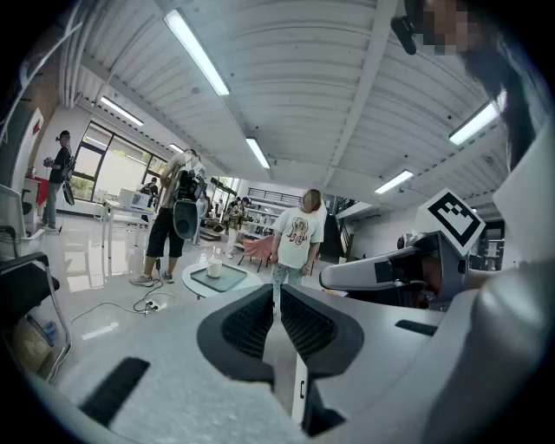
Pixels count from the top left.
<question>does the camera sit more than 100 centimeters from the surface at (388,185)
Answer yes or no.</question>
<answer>yes</answer>
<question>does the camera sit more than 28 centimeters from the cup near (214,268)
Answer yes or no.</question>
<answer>yes</answer>
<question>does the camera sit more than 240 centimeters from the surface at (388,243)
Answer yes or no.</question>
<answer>yes</answer>
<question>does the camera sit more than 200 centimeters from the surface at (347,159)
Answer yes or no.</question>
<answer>yes</answer>
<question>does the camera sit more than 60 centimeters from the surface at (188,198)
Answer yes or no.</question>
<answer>yes</answer>
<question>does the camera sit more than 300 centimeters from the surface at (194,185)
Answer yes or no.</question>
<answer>no</answer>
